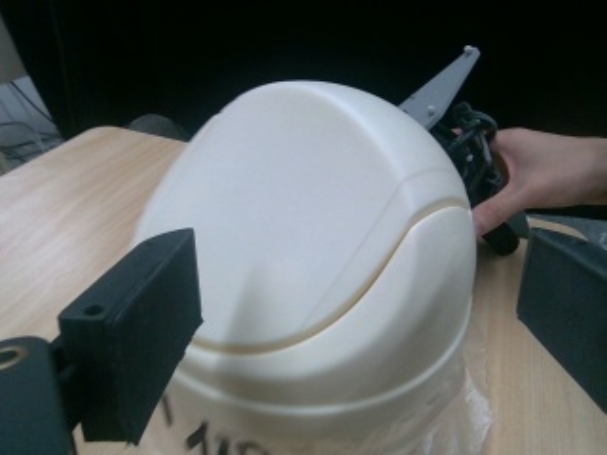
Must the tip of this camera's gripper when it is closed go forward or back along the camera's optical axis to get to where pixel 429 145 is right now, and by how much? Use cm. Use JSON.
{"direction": "forward", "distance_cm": 2.1}

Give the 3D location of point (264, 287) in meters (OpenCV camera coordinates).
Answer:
(-0.012, 0.018, 0.124)

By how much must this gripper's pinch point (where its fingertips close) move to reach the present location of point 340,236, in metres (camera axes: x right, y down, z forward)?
(-0.003, -0.005, 0.007)

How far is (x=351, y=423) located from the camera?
11.9 cm

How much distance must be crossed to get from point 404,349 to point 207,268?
65 millimetres

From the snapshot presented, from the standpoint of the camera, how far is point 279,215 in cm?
13.1

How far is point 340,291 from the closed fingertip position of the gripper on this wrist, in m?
0.01

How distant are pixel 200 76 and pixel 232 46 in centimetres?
17.5

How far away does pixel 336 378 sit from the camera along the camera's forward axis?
11.2cm

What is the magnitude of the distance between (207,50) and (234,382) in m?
1.25

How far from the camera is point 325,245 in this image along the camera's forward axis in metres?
0.12

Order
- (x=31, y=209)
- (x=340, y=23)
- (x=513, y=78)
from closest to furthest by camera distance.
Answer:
(x=31, y=209) < (x=513, y=78) < (x=340, y=23)

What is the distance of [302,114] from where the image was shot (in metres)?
0.14

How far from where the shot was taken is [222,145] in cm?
15.3

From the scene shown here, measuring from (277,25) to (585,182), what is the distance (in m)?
0.95

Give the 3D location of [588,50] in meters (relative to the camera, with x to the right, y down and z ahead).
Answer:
(0.531, -0.330, 0.742)

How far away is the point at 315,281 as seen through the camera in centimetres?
11.8

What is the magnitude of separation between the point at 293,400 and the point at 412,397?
39mm

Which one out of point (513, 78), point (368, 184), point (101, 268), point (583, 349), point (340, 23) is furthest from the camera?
point (340, 23)

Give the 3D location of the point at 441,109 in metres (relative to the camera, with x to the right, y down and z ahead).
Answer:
(0.092, -0.079, 0.272)

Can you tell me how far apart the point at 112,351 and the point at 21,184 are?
0.47 metres

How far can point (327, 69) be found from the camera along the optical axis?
1052mm

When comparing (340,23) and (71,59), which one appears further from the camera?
(71,59)

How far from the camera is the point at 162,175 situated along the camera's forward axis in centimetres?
46.3

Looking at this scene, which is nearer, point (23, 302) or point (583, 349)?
point (583, 349)

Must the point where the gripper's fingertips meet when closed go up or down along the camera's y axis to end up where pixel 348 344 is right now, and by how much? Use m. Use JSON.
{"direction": "down", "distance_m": 0.024}

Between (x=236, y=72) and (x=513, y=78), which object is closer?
(x=513, y=78)
